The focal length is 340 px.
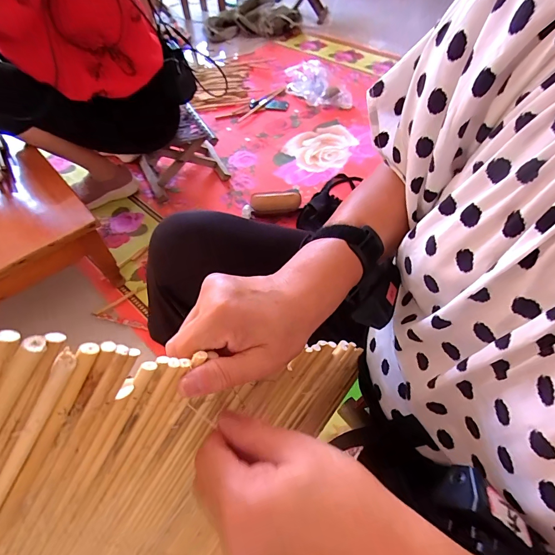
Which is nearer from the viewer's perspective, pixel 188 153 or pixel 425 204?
pixel 425 204

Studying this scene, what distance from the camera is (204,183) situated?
1130 mm

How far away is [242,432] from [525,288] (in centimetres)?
18.8

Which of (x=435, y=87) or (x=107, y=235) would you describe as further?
(x=107, y=235)

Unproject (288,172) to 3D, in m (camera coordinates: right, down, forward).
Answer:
(0.037, -0.360, 1.162)

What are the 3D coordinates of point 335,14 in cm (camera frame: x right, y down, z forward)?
(34.6, -158.2, 204.8)

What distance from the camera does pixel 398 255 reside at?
1.042ft

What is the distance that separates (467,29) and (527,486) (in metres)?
0.302

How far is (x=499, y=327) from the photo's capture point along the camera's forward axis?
22.4 cm

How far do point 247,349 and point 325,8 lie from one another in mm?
2454

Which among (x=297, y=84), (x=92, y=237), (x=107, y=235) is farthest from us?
(x=297, y=84)

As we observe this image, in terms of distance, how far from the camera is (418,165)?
0.290 metres

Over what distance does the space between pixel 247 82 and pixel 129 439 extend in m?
1.609

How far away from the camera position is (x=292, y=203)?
102.7 cm

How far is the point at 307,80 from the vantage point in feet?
4.601

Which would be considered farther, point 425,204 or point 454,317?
point 425,204

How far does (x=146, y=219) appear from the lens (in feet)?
3.404

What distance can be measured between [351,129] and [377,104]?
3.566 feet

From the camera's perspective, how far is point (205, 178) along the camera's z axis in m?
1.138

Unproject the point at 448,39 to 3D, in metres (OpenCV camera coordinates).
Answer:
(0.123, -0.171, 0.244)

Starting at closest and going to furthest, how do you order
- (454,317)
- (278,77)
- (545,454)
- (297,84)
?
(545,454)
(454,317)
(297,84)
(278,77)

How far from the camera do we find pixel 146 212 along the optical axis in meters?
1.050

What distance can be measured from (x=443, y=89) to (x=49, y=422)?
0.325 m
